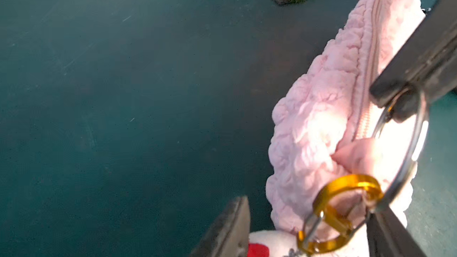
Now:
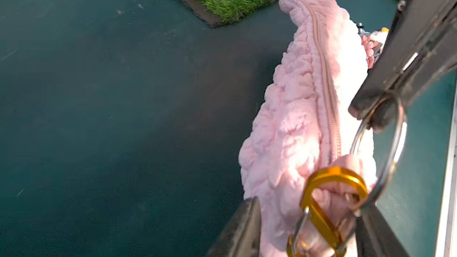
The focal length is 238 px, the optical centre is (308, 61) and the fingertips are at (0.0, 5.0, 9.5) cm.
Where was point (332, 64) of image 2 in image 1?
[384, 45]
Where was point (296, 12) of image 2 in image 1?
out of view
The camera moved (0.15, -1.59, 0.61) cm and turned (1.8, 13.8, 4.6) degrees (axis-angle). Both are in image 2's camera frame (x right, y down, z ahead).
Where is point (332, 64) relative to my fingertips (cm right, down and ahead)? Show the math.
In image 1: (384, 45)
Lens distortion: small, but non-square pixels can throw off triangulation
Estimated depth ≈ 17.4 cm
Right of the camera = (x − centre x) × depth / focal length = (332 − 308) × 17.4 / 238 = 1.8 cm
Down from the camera = (y − centre y) × depth / focal length = (64 − 61) × 17.4 / 238 = 0.2 cm
Offset = (right, down, depth) − fingertips = (1.8, 0.2, 17.4) − (0.0, 5.0, 9.5) = (1.8, -4.8, 7.9) cm
Between the fingers? no
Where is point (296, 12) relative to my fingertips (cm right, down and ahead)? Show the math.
In image 1: out of view, so can't triangulate
Estimated depth ≈ 22.5 cm
Right of the camera ≈ -1.2 cm
Down from the camera ≈ -4.3 cm
Offset = (right, down, depth) − fingertips = (-1.2, -4.3, 22.5) − (0.0, 5.0, 9.5) = (-1.2, -9.3, 13.0) cm
Between the fingers? no
